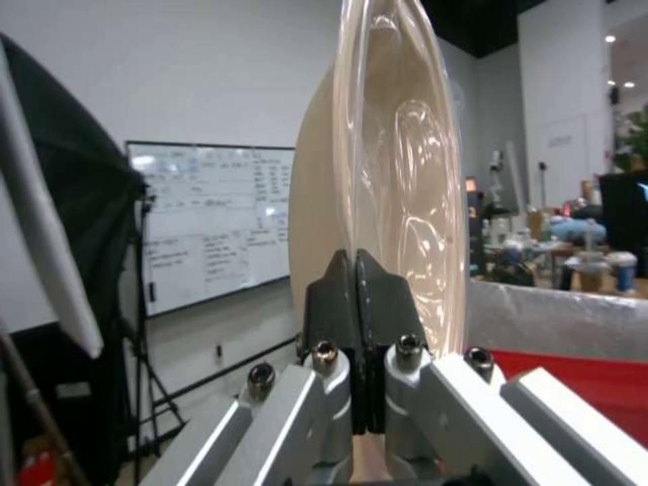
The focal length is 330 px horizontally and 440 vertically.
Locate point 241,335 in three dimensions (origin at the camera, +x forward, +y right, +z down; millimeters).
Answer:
(2919, -725, 593)

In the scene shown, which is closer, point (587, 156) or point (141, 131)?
point (141, 131)

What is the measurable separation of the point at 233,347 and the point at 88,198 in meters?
2.034

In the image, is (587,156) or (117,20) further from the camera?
(587,156)

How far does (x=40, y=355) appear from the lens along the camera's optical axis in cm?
201.3

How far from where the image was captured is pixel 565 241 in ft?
7.652

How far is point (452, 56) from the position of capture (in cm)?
565.5

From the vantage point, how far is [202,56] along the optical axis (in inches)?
103.96

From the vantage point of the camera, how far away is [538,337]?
0.419 metres

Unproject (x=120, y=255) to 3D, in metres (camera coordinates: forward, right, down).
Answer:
(1.066, -0.664, 0.021)

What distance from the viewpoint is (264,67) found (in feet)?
9.998

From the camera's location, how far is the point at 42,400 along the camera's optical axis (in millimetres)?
1986

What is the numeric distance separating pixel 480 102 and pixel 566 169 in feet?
5.481

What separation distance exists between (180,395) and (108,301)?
174.8cm

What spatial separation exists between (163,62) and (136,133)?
47.3 centimetres

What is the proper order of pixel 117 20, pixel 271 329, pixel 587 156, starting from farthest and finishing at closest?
pixel 587 156 → pixel 271 329 → pixel 117 20

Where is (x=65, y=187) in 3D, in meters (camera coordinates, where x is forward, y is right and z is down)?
(0.908, -0.722, -0.124)

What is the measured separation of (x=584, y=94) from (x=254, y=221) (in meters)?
5.467

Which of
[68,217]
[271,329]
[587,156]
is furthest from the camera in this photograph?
[587,156]

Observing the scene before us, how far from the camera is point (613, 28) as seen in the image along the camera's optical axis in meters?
4.746

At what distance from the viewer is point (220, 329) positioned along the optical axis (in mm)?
2769

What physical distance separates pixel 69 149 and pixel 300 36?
2.830 m

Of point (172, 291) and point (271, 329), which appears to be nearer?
point (172, 291)
